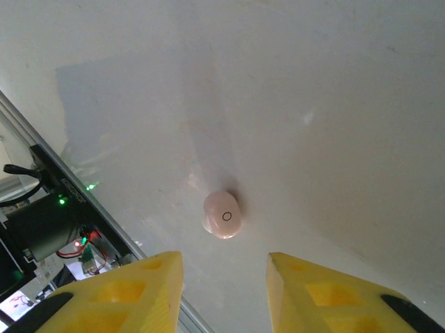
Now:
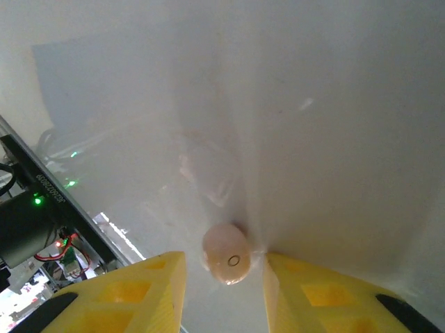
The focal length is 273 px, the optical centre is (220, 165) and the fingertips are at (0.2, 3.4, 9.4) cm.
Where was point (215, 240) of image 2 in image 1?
[212, 202]
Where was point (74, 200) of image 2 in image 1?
[94, 200]
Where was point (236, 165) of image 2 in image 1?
[226, 141]
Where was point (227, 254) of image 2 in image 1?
[221, 211]
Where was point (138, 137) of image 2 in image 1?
[153, 131]
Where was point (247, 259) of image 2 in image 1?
[238, 218]
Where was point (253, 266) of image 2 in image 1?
[244, 225]
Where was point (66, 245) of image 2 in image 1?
[85, 243]
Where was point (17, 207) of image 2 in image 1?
[41, 208]
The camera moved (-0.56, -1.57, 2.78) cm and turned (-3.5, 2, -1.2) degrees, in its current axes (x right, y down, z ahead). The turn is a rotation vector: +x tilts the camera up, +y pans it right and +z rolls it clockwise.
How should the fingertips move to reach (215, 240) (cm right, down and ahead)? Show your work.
Same point in image 1: (212, 202)
Lens distortion: small
Without the rotation = (212, 202) rotated by (3.5, -2, 1.2) degrees = (202, 185)
Parallax in y = 185 − 240 = -55 px
Pixels from centre = 185 − 165 = 20 px
Depth = (focal length × move down − pixels from centre × move ahead) / parallax = (273 × (-1.57) − 20 × 2.78) / (-55) = (-428.61 − 55.6) / (-55) = -484.21 / (-55) = 8.8 cm
Right of the camera = (x − centre x) × depth / focal length = (215 − 220) × 8.8 / 273 = -0.2 cm
Down from the camera = (y − centre y) × depth / focal length = (240 − 165) × 8.8 / 273 = 2.4 cm
Offset = (right, down, depth) − fingertips = (-0.2, 2.4, 8.8) − (0.2, 3.4, 9.4) = (-0.4, -1.0, -0.6) cm
Would the fingertips close on that exact spot? maybe
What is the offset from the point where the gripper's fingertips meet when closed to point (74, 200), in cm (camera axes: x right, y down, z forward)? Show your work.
Same point in image 1: (94, 200)
Lens distortion: small
Without the rotation = (94, 200) rotated by (3.5, -2, 1.2) degrees = (82, 181)
Parallax in y = 181 − 200 = -19 px
Pixels from centre = 181 − 165 = 16 px
Depth = (focal length × move down − pixels from centre × move ahead) / parallax = (273 × (-1.57) − 16 × 2.78) / (-19) = (-428.61 − 44.48) / (-19) = -473.09 / (-19) = 24.9 cm
Right of the camera ≈ -13.5 cm
Down from the camera ≈ 3.3 cm
Offset = (right, down, depth) − fingertips = (-13.5, 3.3, 24.9) − (0.2, 3.4, 9.4) = (-13.7, -0.1, 15.5) cm
Would the fingertips close on that exact spot? no
